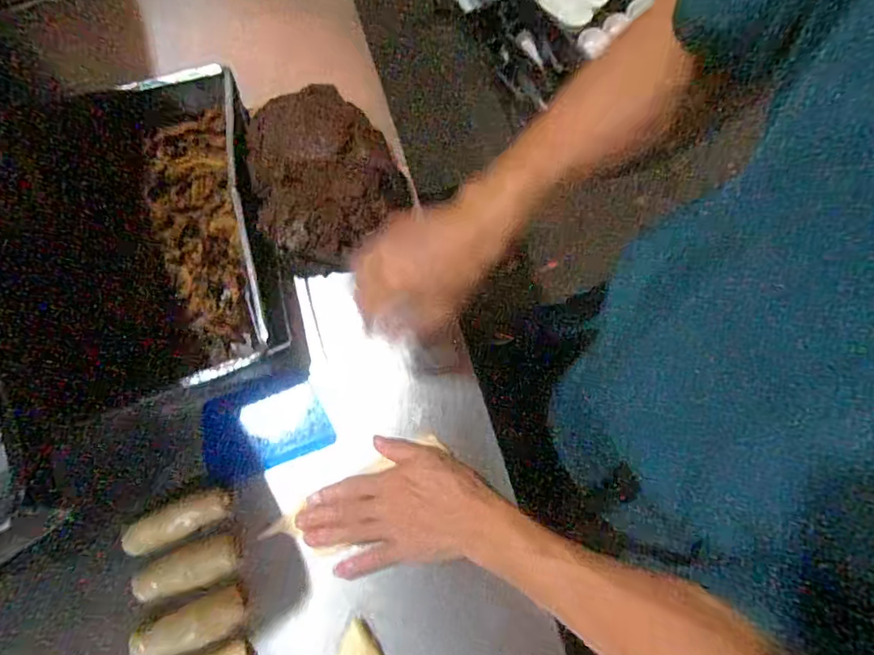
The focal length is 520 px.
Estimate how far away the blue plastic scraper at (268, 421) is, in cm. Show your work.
Opposite edges: (202, 450), (322, 403)
True span ≈ 12.8 cm
Apparent span = √((322 − 202)² + (450 − 403)²) = 129 px
Depth = focal length × true span / apparent span = 520 × 12.8 / 129 = 51.6 cm
